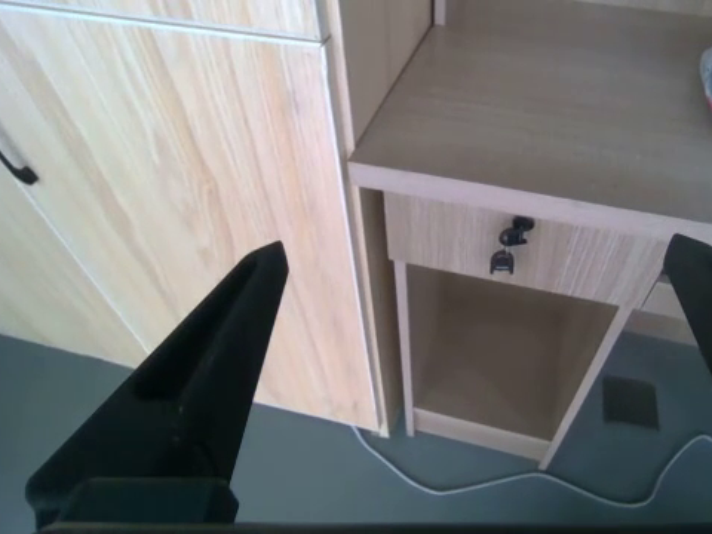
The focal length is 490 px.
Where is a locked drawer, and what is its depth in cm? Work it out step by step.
Position in the image: (595, 264)
Endpoints: (386, 224), (656, 276)
Size in the image = √((656 - 386)² + (276 - 224)²) = 275 px
Actual size ≈ 28.6 cm
Distance = focal length · actual size / size in the image = 490 · 28.6 / 275 = 51.0 cm
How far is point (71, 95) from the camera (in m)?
0.483
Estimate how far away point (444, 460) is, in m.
1.006
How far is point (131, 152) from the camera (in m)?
0.523
